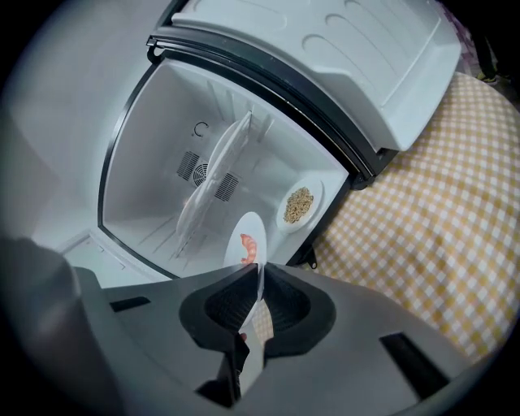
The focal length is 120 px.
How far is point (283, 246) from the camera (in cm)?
27.9
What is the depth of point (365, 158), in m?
0.147
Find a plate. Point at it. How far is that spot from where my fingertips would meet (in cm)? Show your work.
Where the fingertips would meet: pixel (253, 262), depth ≈ 10.7 cm
Plate: pixel (313, 184), depth ≈ 27.5 cm
Forward = object depth − fingertip depth = 27.5 − 10.7 = 16.8 cm
Right of the fingertips ≈ 13.1 cm
Down from the fingertips ≈ -10.4 cm
Distance = √(forward² + right² + down²) = √(16.8² + 13.1² + (-10.4)²) = 23.7 cm
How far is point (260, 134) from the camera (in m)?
0.264
